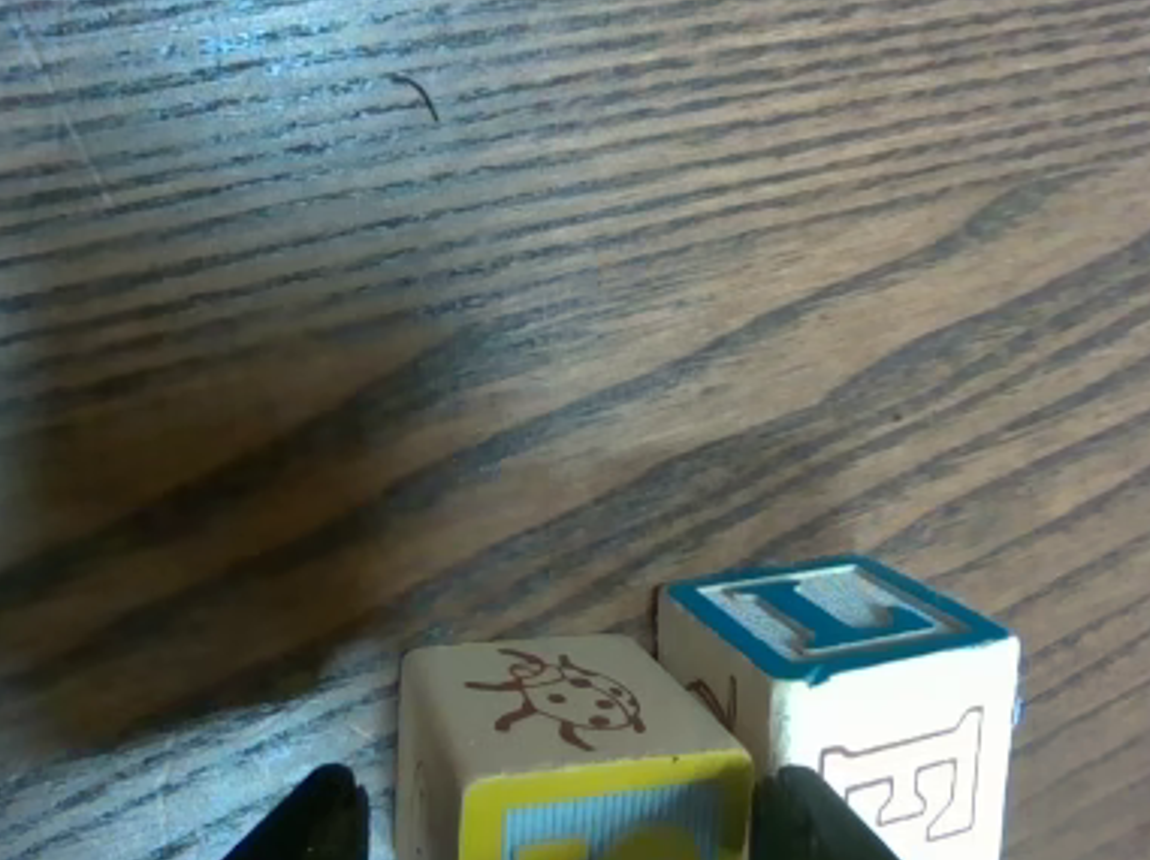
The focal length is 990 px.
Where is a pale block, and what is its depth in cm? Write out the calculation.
Position in the image: (855, 671)
Edges: (715, 576), (1003, 785)
Span in the image = √((1003 - 715)² + (785 - 576)²) = 356 px
Real span ≈ 3.9 cm
Distance from the camera = focal length × real span / span in the image = 990 × 3.9 / 356 = 10.8 cm
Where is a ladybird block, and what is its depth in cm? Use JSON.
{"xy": [571, 774], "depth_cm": 8.8}
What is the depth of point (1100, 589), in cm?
14.8
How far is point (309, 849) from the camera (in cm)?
7.6
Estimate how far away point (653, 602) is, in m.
0.124
